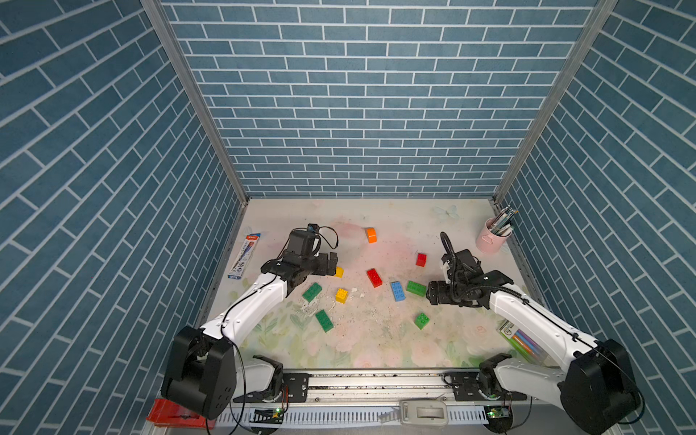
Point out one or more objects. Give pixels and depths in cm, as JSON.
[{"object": "orange half-round lego", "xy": [370, 232], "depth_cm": 110.2}, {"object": "pink pen cup", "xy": [487, 241], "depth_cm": 100.1}, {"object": "grey clamp handle", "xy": [420, 412], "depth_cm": 69.5}, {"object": "red long lego brick", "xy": [376, 280], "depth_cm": 96.2}, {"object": "green long lego", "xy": [322, 317], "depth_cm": 87.2}, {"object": "pens in cup", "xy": [502, 225], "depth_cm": 98.2}]
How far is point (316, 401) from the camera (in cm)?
73.4
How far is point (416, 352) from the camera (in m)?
0.813
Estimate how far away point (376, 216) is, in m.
1.182
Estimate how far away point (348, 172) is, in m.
1.164
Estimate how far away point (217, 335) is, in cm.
43.3
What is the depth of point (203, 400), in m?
0.407
